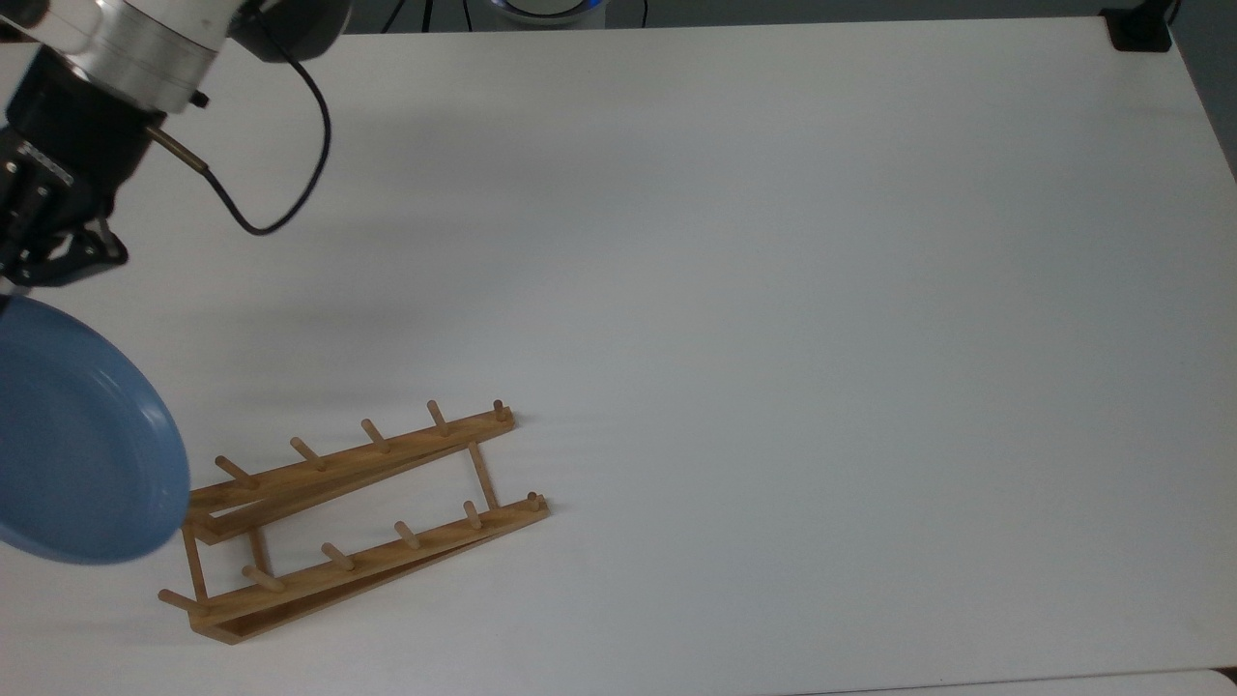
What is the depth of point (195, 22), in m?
0.506
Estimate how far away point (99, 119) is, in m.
0.507
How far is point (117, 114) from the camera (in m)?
0.510
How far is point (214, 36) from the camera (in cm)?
52.3
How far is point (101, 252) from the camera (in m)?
0.528
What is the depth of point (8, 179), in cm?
52.2
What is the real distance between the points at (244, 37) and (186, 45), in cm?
11.9
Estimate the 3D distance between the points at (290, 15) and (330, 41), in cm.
3.9
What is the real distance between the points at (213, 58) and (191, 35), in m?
0.021
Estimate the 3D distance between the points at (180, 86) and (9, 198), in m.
0.129
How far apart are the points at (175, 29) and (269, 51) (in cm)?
13.2
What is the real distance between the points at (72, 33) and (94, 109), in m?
0.043
